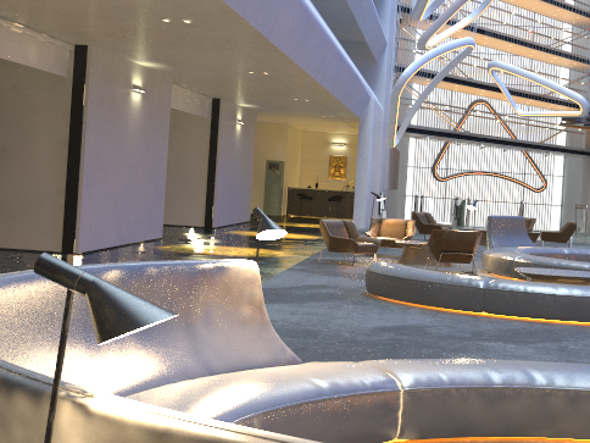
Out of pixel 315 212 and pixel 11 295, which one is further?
pixel 315 212

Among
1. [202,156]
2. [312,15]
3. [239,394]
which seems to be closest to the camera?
[239,394]

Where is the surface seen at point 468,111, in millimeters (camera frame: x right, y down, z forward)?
(8201, -5183, 50419)

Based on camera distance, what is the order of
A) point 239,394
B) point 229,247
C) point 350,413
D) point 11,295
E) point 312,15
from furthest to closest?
point 229,247 > point 312,15 > point 350,413 > point 239,394 > point 11,295

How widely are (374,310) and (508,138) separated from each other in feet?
139

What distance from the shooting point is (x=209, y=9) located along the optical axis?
13.1 metres

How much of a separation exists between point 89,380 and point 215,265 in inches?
48.6

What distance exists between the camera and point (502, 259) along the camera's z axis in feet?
59.0

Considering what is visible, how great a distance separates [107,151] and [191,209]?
31.8 ft

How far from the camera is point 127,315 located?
229 centimetres

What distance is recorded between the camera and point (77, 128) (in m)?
18.0

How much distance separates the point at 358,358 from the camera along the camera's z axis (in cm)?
914

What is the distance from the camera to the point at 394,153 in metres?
51.1

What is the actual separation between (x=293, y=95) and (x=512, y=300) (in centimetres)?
1471

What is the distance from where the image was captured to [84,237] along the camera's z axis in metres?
18.4

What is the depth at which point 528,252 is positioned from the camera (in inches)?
785

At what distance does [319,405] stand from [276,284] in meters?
9.19

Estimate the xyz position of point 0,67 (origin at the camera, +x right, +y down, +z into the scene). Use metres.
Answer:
(-4.83, -2.54, 18.23)

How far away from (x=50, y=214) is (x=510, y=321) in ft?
29.2

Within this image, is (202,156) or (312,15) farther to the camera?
(202,156)

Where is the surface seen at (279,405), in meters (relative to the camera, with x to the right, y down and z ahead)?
(-0.07, 0.92, 5.47)

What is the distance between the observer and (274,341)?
250 inches

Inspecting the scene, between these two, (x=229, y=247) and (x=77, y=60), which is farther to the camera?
(x=229, y=247)
